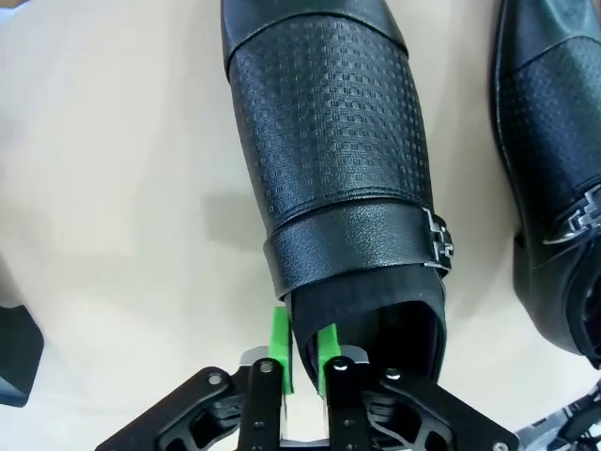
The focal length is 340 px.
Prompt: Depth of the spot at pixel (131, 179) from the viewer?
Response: 0.178 m

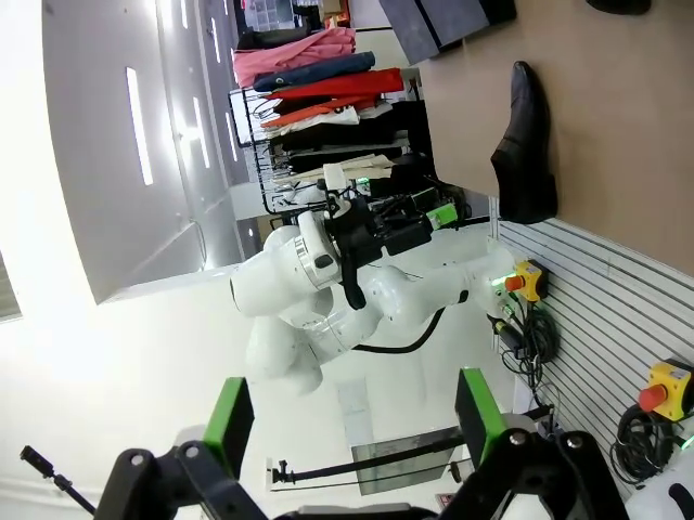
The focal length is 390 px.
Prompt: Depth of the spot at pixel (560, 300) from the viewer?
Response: 0.854 m

